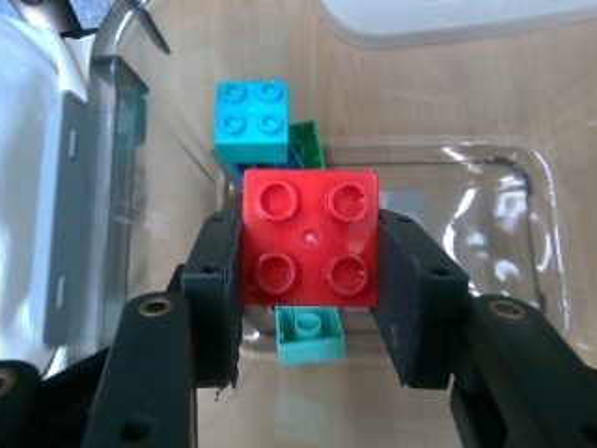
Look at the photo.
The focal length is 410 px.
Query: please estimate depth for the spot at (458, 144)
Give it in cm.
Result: 25.5 cm
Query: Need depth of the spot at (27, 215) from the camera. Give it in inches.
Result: 9.2 in
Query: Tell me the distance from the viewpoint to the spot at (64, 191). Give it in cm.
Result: 13.3 cm
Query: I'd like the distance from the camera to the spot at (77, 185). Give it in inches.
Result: 5.3 in
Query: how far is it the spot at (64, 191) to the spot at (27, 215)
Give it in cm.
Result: 13.2 cm
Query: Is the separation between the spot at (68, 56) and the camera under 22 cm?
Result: no
